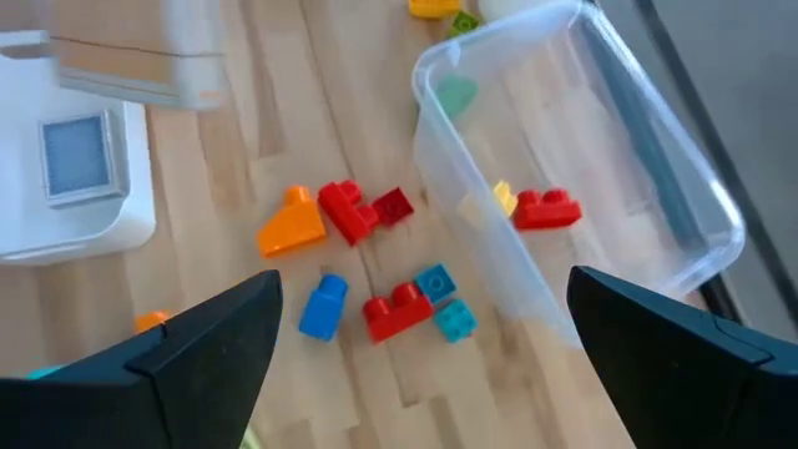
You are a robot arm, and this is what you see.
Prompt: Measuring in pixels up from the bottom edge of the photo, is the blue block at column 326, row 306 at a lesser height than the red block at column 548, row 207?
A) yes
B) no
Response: A

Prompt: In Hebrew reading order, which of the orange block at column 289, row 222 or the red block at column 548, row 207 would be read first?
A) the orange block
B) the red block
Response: B

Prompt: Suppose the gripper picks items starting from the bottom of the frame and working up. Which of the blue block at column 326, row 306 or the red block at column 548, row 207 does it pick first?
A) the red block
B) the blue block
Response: B

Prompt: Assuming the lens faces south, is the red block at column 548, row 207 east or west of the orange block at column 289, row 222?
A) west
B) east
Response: A

